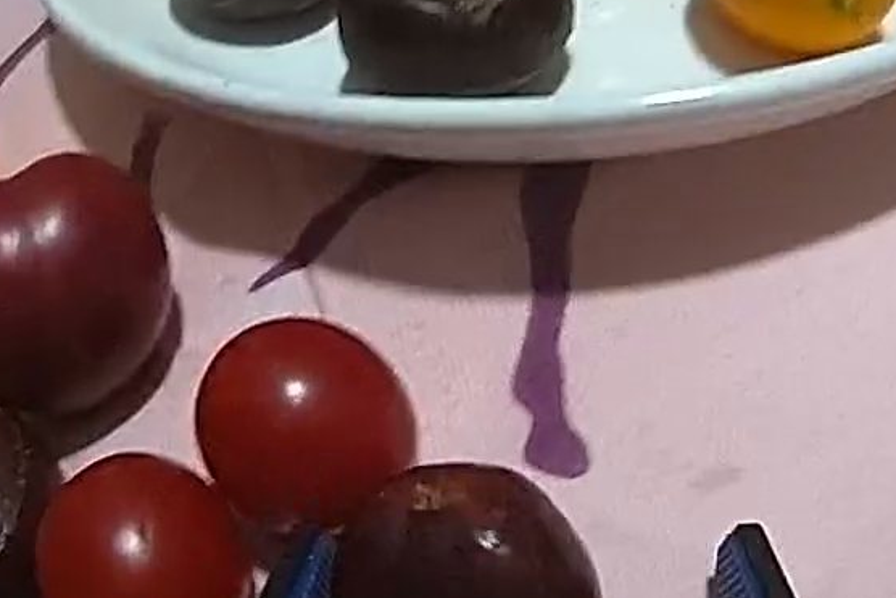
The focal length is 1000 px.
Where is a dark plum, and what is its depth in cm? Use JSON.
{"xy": [463, 582], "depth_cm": 10.6}
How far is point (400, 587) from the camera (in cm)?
10.8
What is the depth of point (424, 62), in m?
0.159
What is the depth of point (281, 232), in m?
0.171
